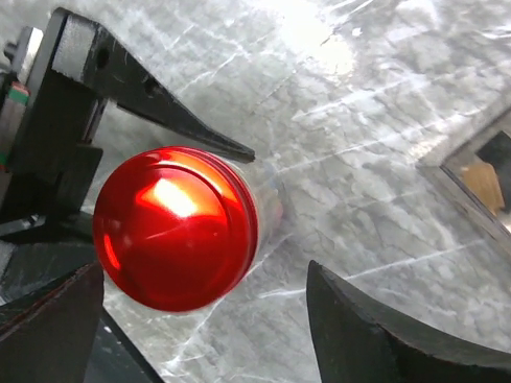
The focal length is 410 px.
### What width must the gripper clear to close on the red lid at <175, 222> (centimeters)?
6.3

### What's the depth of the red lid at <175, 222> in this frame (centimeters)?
14.9

